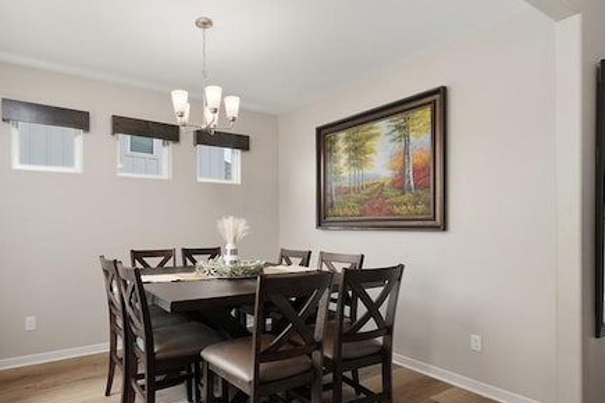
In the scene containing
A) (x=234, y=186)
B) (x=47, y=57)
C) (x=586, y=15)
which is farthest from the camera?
(x=234, y=186)

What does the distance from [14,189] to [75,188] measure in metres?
0.49

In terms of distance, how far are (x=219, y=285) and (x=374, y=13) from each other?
2070 millimetres

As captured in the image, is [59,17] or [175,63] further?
[175,63]

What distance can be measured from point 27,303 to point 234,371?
244cm

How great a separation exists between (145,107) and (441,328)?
3387 mm

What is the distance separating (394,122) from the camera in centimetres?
358

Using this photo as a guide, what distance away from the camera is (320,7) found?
103 inches

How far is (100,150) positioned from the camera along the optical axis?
346cm

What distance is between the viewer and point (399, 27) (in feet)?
9.70

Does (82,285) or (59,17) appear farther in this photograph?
(82,285)

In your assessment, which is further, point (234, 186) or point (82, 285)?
point (234, 186)

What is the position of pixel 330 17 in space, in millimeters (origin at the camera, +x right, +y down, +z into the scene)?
(162, -1245, 2756)

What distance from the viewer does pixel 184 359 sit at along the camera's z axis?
1950 mm

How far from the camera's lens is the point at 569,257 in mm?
2266

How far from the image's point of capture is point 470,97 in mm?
3108

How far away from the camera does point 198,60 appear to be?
325cm

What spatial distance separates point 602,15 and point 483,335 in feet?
6.85

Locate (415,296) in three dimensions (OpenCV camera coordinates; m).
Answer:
(0.92, 0.82, 3.36)

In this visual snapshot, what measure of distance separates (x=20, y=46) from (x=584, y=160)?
3.85 m

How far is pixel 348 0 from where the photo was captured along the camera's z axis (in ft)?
8.45

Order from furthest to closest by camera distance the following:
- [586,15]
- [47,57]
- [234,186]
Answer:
[234,186] → [47,57] → [586,15]

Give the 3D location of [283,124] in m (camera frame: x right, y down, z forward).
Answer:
(-0.28, -0.95, 4.88)
